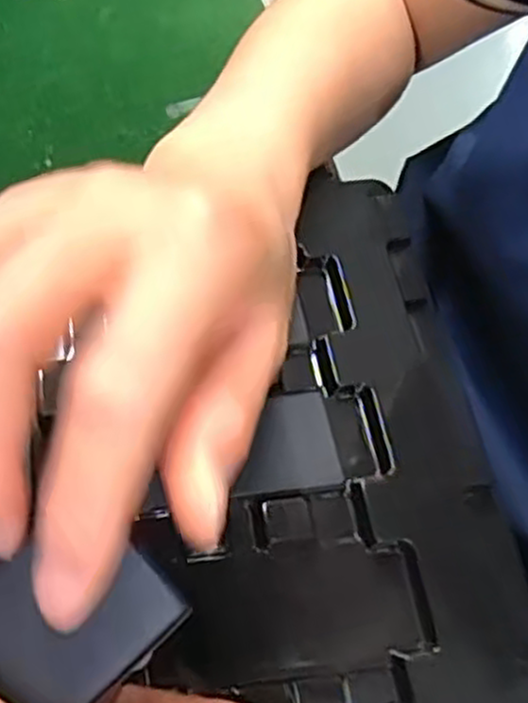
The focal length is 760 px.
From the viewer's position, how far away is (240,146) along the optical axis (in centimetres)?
24.8

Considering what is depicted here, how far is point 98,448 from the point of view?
147 mm

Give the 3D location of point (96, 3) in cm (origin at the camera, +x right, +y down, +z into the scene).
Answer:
(-9.6, -20.2, 40.6)

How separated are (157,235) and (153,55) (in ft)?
0.890

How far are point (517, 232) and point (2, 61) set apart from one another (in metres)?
0.270

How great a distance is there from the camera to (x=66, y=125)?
0.358m

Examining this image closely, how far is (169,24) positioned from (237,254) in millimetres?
293

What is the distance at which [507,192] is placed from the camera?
267mm

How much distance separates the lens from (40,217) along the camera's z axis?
0.160 m

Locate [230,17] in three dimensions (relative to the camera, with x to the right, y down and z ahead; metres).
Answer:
(-0.018, -0.192, 0.414)

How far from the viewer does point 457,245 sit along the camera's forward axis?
0.313 m

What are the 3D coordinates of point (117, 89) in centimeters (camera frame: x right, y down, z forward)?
(-7.7, -13.8, 37.6)

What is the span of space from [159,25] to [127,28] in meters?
0.018

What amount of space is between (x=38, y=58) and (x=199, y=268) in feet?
0.915

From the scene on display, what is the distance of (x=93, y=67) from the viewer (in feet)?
1.244

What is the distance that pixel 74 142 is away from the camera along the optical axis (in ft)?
1.184

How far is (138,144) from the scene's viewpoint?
0.373 meters

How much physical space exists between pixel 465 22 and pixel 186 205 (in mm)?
281
